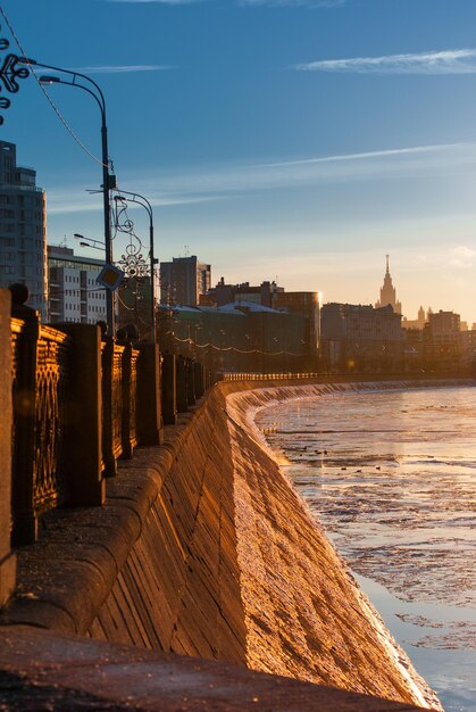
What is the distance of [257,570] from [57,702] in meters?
11.5

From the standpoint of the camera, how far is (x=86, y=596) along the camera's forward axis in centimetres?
527

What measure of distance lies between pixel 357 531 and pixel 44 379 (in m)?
18.7

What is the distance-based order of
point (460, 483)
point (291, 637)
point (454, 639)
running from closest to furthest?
point (291, 637)
point (454, 639)
point (460, 483)

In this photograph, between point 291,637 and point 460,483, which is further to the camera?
point 460,483

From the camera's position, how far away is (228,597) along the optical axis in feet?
36.2

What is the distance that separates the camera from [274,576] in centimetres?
1505

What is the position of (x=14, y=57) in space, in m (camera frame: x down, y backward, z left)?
(-3.03, -12.95, 2.28)

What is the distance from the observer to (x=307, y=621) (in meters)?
13.5

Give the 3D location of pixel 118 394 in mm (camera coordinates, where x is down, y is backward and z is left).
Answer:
(379, -12680, 1188)

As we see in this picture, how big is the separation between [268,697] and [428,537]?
2174 centimetres

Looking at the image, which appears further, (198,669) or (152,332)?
(152,332)

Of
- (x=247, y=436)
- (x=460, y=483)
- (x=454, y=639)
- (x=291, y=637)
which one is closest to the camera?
(x=291, y=637)

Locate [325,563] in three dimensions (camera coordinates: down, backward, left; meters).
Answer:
(3.28, -20.14, -1.38)

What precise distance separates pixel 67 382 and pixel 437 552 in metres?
15.1

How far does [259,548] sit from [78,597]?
11.2 metres

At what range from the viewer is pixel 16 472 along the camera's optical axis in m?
6.45

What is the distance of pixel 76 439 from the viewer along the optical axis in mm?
8531

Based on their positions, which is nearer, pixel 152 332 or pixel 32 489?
pixel 32 489

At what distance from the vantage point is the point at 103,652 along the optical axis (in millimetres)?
3820

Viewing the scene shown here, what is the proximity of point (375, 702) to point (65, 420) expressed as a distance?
5.44 meters

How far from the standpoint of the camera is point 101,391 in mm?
9758

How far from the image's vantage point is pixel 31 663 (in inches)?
141
